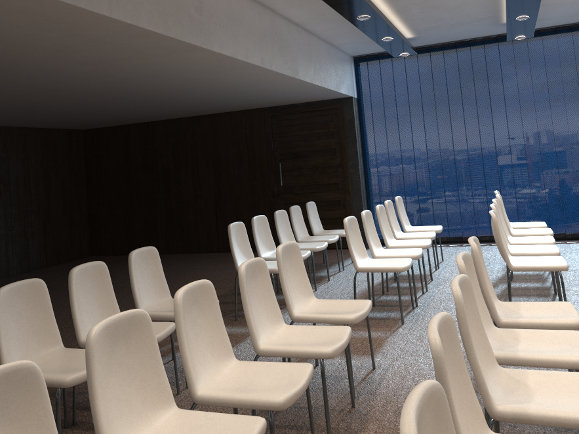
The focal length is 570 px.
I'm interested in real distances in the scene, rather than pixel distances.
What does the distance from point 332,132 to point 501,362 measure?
6.94m

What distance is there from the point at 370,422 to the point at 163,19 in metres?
2.98

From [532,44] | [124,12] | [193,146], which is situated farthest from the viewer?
[193,146]

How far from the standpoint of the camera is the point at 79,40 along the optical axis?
13.3 ft

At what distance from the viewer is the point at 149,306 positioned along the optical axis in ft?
14.3

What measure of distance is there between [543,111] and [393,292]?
4.15 meters

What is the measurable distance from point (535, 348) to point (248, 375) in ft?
4.52

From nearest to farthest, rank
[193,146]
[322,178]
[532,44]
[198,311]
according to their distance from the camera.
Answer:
[198,311] < [532,44] < [322,178] < [193,146]

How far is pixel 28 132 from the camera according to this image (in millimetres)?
9846

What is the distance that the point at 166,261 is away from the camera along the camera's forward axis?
9.89 meters

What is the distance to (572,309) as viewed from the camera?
3464 mm

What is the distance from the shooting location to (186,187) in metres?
10.5

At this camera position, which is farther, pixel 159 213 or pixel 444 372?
pixel 159 213

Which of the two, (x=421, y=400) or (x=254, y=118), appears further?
(x=254, y=118)

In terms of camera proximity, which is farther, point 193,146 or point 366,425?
point 193,146

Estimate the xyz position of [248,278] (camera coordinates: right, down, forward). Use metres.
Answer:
(-0.23, 0.35, 3.39)

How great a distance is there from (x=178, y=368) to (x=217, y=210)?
5.93 m

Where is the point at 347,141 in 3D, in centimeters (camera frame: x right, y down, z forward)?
(95, -123, 932)

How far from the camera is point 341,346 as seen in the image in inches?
126

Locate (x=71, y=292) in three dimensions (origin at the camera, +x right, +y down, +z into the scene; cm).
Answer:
(-134, 45, 365)

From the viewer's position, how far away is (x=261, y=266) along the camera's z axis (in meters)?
3.52

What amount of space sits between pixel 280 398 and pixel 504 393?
893 millimetres

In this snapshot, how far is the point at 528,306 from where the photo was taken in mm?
3605
